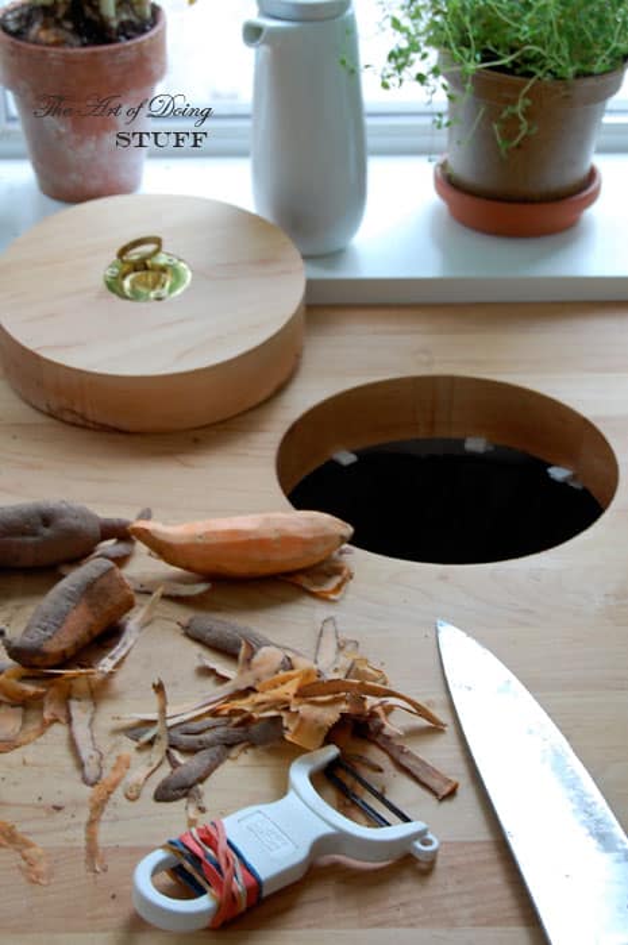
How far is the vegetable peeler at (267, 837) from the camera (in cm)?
60.2
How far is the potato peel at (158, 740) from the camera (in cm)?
66.9
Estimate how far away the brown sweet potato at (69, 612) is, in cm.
72.1
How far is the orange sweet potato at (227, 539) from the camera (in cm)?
77.4
